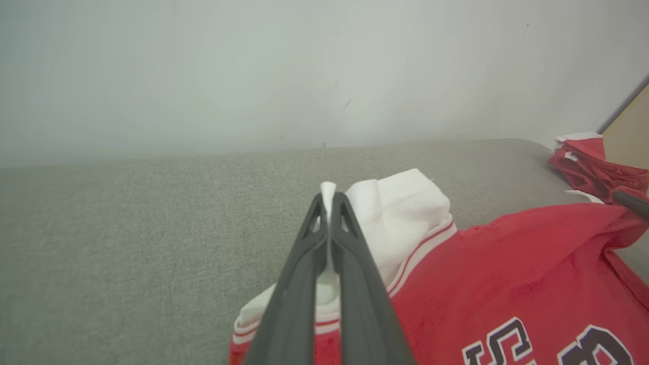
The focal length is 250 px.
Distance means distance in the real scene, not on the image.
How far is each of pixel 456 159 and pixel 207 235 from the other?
0.387m

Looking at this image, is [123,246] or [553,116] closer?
[123,246]

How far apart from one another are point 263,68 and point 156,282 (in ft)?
1.036

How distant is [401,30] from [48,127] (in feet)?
1.786

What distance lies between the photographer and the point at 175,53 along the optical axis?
322mm

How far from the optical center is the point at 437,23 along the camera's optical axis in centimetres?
41.4

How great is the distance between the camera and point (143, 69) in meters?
0.322

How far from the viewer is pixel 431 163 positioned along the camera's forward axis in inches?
15.24

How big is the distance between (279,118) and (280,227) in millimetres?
263

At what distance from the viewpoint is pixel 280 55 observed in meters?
0.367

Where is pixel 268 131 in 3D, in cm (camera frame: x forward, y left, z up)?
(44.4, 9.9, 9.1)

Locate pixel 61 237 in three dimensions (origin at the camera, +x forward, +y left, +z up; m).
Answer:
(0.178, 0.196, -0.041)

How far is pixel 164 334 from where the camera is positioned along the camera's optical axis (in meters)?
0.144

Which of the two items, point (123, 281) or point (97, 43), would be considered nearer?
point (123, 281)

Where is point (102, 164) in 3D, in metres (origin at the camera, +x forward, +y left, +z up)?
(0.252, 0.229, 0.019)

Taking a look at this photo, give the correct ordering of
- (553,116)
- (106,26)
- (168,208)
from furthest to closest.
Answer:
(553,116)
(106,26)
(168,208)

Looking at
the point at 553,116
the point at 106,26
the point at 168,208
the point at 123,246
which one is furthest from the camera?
the point at 553,116

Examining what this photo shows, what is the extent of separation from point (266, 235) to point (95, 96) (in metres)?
0.325

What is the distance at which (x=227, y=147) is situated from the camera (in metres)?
0.437

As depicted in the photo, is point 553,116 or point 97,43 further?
point 553,116

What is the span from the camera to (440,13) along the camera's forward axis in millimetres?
406

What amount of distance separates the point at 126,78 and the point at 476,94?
65.1 centimetres

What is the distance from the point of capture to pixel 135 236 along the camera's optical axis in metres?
0.190
